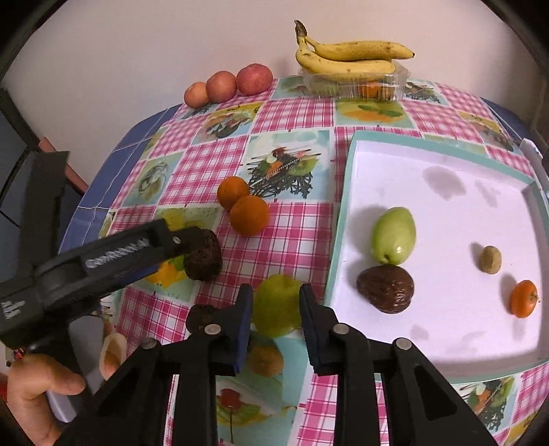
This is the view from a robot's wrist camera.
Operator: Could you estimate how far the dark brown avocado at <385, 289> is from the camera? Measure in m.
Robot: Roughly 0.125 metres
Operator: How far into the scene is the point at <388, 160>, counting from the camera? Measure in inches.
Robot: Roughly 8.0 inches
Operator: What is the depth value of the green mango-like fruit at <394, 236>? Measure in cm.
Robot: Roughly 13.2 centimetres
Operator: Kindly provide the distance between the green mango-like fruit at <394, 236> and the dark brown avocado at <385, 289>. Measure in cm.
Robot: Roughly 3.8 centimetres
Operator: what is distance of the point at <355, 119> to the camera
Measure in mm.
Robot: Roughly 244 millimetres
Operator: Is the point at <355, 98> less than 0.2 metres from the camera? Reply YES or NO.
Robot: NO
